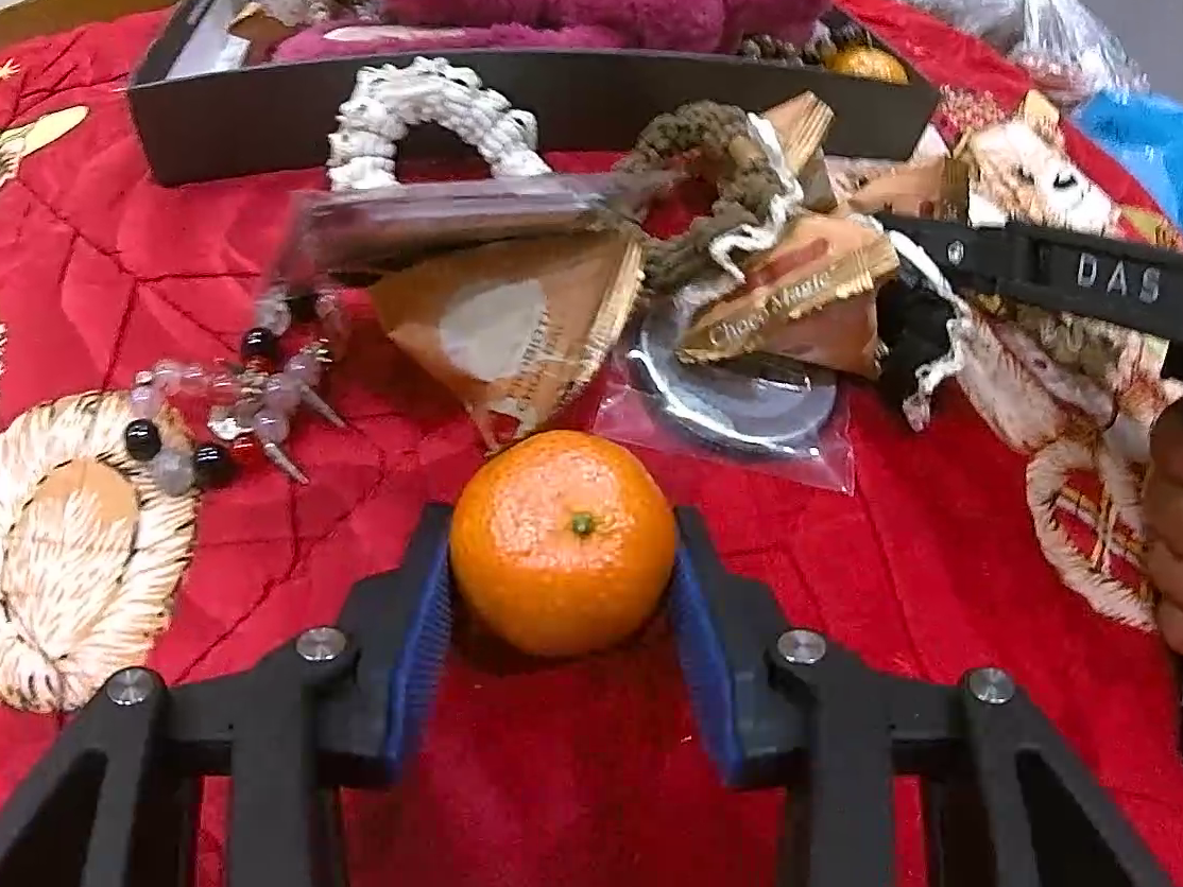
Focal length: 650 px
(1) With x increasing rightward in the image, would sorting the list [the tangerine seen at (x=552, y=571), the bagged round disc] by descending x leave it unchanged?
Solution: No
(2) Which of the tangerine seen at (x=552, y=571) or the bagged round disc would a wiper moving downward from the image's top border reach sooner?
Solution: The bagged round disc
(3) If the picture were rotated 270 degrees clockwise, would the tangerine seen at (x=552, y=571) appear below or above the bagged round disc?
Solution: Below
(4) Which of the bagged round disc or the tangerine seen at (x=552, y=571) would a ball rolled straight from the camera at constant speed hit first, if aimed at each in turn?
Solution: The tangerine
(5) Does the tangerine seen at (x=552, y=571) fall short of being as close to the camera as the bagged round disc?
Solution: No
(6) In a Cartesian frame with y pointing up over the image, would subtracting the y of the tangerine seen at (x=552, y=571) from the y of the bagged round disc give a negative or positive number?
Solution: Positive
